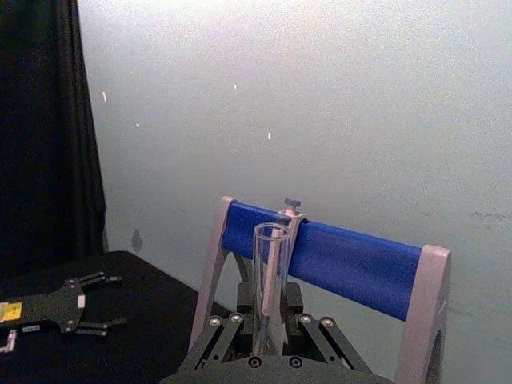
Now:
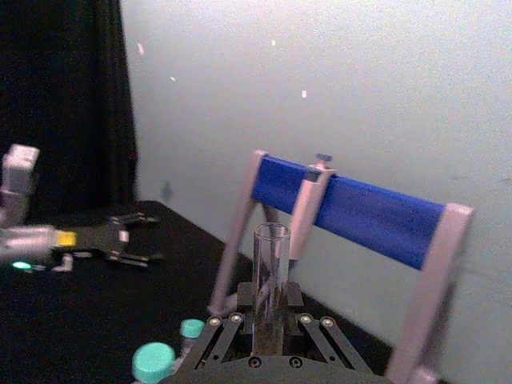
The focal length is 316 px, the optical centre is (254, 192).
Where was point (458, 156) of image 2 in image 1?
[427, 192]
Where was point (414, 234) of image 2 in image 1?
[393, 280]
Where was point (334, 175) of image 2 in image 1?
[304, 220]
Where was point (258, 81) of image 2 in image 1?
[223, 125]
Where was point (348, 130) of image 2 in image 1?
[316, 171]
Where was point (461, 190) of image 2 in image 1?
[434, 227]
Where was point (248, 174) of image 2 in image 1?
[216, 222]
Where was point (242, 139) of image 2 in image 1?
[210, 184]
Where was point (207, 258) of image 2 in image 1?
[180, 313]
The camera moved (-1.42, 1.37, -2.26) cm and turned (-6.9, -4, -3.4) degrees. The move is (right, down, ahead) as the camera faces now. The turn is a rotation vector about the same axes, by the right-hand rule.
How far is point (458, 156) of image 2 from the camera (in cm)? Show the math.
In image 1: (427, 192)
Lens distortion: small
Without the rotation = (427, 192) rotated by (6.9, 4, 3.4) degrees = (459, 164)
Shift in y = 164 - 156 = 8 px, too small to triangulate
Depth: about 38.0 cm
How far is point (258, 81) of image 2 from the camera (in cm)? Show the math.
In image 1: (223, 125)
Lens distortion: small
Without the rotation = (223, 125) rotated by (6.9, 4, 3.4) degrees = (250, 83)
Shift in x = 250 - 258 = -8 px, too small to triangulate
Depth: about 60.0 cm
